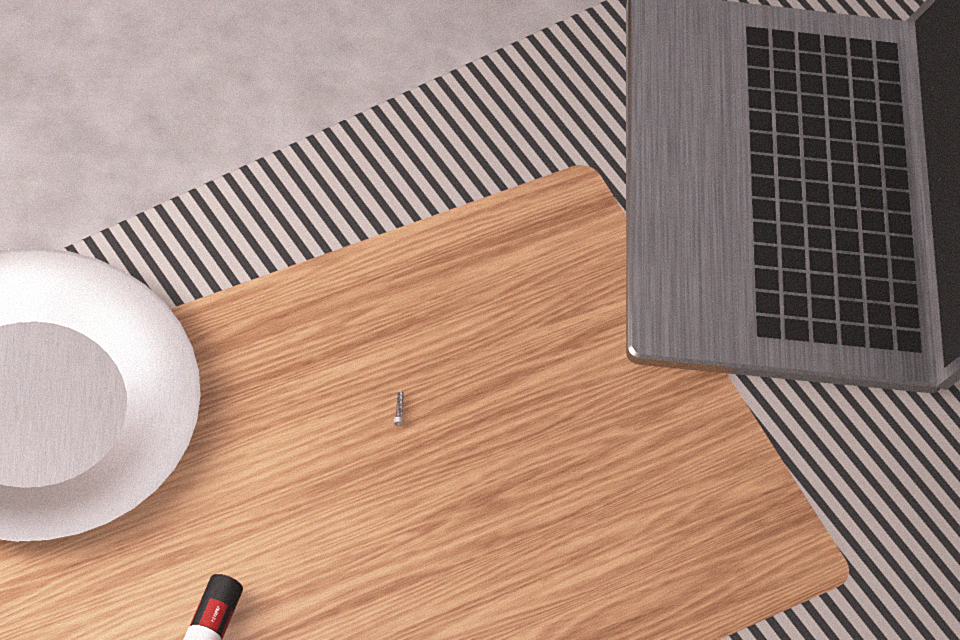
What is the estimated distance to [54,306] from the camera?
1.510m

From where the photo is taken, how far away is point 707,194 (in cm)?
162.0

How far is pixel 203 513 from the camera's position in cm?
145.4

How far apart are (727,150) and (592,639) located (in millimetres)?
384

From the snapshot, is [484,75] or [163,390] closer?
[163,390]

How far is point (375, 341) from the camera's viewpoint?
1536mm

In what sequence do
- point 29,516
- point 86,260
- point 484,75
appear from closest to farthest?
point 29,516 < point 86,260 < point 484,75

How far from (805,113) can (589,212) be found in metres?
0.179

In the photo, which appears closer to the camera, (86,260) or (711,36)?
(86,260)

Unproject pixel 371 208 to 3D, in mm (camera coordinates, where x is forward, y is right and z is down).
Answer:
(1592, -73, -75)

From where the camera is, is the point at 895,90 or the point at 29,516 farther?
the point at 895,90

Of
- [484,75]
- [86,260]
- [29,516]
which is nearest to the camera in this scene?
[29,516]

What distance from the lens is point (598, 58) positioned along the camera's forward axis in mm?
1687

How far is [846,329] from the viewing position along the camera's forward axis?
1.573 m

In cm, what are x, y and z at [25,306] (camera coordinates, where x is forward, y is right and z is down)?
(150.7, -28.8, -0.9)

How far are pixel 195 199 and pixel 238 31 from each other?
1.080 m

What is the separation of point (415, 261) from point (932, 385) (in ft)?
1.148

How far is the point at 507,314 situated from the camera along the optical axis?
1.560 meters

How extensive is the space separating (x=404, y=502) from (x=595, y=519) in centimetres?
12.0

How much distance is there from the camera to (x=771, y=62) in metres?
1.690

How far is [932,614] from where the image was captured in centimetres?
148.2

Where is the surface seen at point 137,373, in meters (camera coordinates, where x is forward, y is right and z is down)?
(1.492, -0.215, 0.034)

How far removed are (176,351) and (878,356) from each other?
0.459 meters
